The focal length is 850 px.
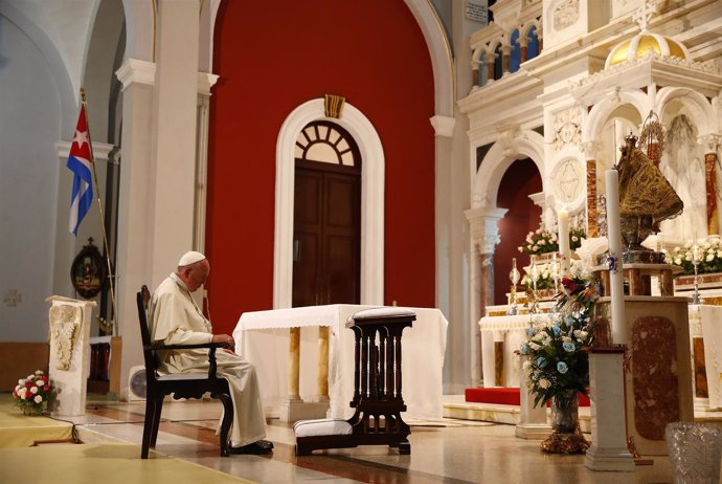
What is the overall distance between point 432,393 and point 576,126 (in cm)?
465

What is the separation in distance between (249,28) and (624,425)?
8.42 meters

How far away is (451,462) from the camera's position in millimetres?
4492

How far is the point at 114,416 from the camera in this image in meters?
7.36

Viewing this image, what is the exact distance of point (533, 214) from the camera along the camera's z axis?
13.2 m

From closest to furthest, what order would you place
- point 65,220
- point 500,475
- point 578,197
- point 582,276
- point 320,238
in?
point 500,475, point 582,276, point 578,197, point 320,238, point 65,220

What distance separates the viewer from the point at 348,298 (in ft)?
38.9

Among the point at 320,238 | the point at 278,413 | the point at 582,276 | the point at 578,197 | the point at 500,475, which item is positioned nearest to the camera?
the point at 500,475

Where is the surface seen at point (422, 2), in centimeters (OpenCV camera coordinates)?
(92, -357, 1266)

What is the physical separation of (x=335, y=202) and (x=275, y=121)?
1.46 metres

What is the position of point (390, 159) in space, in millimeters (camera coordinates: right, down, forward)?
(430, -1185, 12211)

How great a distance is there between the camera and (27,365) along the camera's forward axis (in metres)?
12.4

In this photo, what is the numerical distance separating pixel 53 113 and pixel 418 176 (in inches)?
252

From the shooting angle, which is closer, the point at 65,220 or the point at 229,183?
the point at 229,183

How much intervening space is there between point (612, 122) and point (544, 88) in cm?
164

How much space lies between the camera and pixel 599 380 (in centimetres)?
424

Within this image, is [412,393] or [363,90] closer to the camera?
[412,393]

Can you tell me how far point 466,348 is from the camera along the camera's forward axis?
12297 millimetres

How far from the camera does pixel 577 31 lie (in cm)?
988

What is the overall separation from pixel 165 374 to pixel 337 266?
22.8 feet

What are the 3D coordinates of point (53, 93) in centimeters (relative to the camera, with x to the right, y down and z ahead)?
(-517, -249, 1425)

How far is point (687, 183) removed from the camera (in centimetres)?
868

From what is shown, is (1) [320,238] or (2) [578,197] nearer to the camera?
(2) [578,197]
